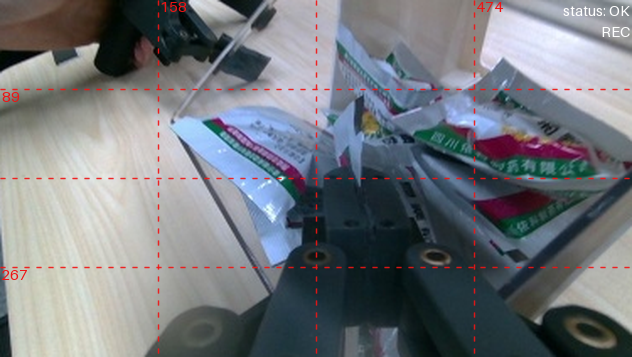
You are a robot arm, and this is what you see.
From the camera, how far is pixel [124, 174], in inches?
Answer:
Roughly 9.6 inches
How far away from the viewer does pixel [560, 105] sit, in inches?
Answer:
Roughly 5.5 inches
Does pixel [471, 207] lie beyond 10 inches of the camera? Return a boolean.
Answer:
False
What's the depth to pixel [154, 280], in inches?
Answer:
Roughly 7.6 inches
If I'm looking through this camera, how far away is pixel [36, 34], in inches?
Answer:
Roughly 10.5 inches
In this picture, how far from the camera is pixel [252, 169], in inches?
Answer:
Roughly 4.8 inches
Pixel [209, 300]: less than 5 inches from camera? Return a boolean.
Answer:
False
